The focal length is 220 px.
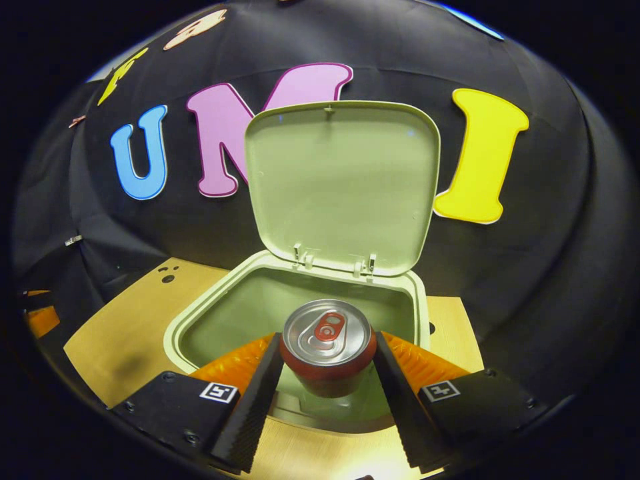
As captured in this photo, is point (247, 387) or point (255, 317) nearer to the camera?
point (247, 387)

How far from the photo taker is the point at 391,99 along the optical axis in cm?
26.3

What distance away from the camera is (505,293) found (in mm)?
435

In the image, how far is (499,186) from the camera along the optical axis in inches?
11.46

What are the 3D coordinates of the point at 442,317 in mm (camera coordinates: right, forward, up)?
(329, 474, -236)

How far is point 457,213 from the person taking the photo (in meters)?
0.356

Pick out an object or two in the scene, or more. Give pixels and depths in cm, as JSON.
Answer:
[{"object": "lid", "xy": [340, 187], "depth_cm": 20.1}, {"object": "pop can", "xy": [328, 348], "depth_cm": 10.6}, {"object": "desktop garbage bin", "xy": [213, 320], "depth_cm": 18.7}]

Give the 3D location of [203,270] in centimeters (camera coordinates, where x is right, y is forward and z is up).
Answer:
(-41.6, 67.3, -11.9)

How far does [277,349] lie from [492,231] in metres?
0.477

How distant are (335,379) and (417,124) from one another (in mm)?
219

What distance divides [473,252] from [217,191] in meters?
0.614

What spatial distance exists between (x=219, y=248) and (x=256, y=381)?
573 millimetres

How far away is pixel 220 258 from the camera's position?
61.0 centimetres

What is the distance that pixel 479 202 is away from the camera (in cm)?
32.5

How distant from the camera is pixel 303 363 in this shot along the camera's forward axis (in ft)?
0.327

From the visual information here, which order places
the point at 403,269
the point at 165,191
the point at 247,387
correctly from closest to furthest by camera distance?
the point at 247,387 → the point at 403,269 → the point at 165,191

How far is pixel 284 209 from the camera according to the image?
9.25 inches

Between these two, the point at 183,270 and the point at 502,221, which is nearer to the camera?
the point at 502,221
